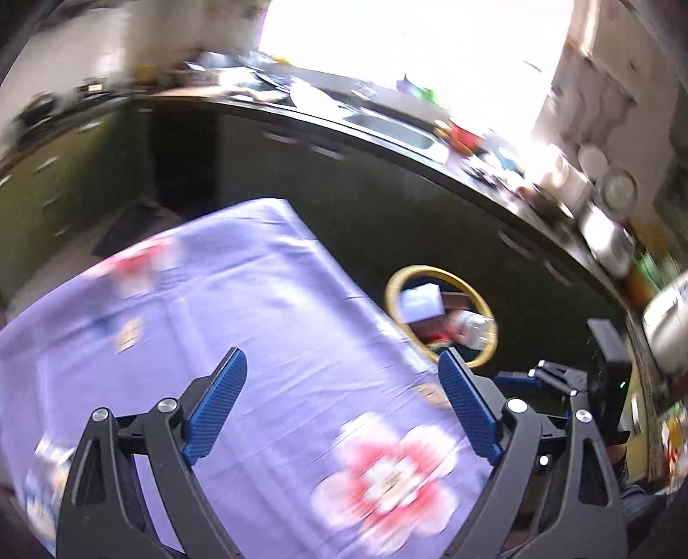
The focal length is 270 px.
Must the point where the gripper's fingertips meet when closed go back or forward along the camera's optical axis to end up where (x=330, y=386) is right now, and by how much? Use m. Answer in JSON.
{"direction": "forward", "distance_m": 0.145}

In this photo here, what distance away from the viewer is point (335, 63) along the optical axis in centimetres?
103.2

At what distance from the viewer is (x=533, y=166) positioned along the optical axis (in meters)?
0.822

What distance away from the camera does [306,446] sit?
0.732 ft

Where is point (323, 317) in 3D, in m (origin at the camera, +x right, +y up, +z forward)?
(-0.024, -0.045, 0.335)

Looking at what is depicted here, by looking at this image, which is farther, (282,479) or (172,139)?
(172,139)

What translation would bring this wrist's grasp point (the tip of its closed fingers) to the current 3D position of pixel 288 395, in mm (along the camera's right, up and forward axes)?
(-55, -84, 126)

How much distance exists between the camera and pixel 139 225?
4.158ft

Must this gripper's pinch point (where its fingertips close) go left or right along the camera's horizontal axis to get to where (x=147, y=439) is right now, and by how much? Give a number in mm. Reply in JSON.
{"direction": "left", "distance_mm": 55}

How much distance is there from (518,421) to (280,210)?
436 mm

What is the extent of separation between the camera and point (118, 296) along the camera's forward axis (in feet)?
0.856

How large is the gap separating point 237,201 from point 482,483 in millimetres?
1178

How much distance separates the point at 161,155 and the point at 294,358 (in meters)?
1.430

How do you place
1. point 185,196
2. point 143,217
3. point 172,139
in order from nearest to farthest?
point 172,139
point 185,196
point 143,217

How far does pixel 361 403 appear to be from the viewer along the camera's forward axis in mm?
269

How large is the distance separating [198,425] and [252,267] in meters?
0.311

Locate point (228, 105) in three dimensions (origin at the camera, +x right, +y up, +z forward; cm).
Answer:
(-41.2, 64.2, 74.3)

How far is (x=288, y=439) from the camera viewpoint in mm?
224

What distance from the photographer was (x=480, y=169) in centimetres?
69.2

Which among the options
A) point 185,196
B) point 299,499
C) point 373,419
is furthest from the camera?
point 185,196

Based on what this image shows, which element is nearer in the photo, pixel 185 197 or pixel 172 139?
pixel 172 139

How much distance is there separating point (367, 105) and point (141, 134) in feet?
4.236

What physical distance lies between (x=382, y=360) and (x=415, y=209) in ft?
1.787

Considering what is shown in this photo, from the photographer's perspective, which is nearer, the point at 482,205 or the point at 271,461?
the point at 271,461

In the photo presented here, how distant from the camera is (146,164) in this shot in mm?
1164

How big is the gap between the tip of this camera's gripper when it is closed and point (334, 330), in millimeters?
197

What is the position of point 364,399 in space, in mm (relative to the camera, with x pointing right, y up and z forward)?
(26, -131, 273)
